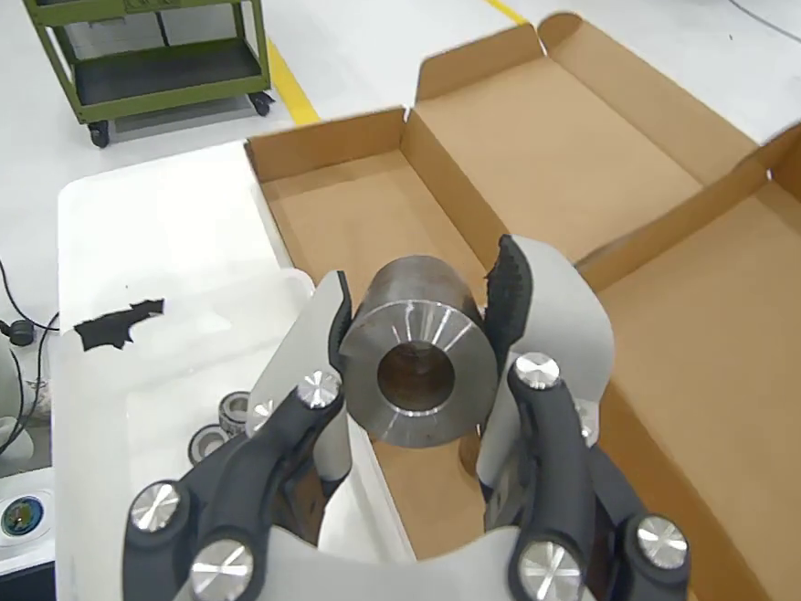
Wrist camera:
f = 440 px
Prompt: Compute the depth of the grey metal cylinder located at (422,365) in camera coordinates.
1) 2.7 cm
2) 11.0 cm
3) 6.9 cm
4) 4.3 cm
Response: 2) 11.0 cm

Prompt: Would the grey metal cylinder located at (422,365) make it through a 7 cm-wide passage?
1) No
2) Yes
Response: 2) Yes

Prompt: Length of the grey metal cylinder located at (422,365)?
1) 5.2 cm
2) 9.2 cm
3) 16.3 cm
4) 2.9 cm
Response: 1) 5.2 cm

